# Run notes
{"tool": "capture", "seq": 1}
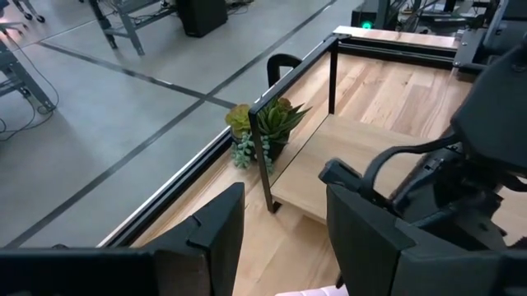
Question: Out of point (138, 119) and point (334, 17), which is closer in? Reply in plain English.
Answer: Looking at point (138, 119) and point (334, 17), what sits nearer the lens is point (138, 119).

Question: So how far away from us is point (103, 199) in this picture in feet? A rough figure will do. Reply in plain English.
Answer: The camera's distance to point (103, 199) comes out to 5 feet.

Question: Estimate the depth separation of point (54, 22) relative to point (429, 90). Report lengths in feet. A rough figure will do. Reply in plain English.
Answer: Depth-wise, point (54, 22) exceeds point (429, 90) by 12 feet.

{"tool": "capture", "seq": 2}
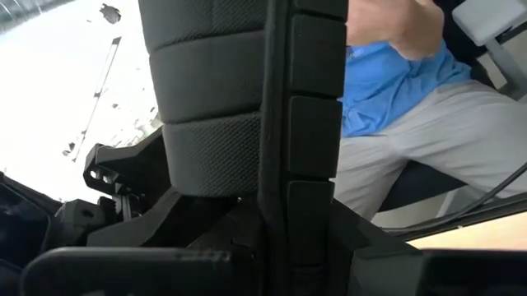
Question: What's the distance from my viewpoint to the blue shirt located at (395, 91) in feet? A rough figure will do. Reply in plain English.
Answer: The camera's distance to the blue shirt located at (395, 91) comes out to 3 feet.

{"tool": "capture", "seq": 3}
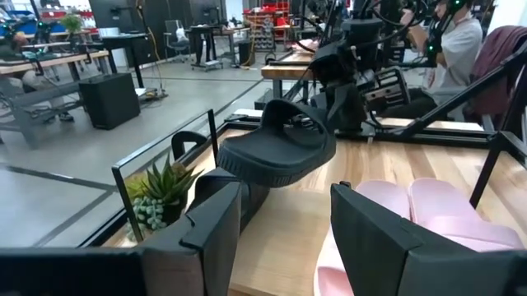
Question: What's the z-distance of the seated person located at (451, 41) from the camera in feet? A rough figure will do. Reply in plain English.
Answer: From the look of it, the seated person located at (451, 41) is 5 feet from the camera.

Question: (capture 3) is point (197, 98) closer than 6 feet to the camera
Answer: no

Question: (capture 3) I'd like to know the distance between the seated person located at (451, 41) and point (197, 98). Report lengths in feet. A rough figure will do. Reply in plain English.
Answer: Straight-line distance, the seated person located at (451, 41) to point (197, 98): 12 feet.

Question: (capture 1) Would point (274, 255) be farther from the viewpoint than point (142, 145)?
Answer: no

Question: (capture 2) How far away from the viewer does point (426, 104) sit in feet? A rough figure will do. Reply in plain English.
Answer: The distance from the camera to point (426, 104) is 3 feet.

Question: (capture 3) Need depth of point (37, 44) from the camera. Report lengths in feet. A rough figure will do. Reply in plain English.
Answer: Point (37, 44) is at a depth of 10 feet.

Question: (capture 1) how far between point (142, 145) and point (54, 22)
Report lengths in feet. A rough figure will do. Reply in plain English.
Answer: The distance separating point (142, 145) and point (54, 22) is roughly 13 feet.

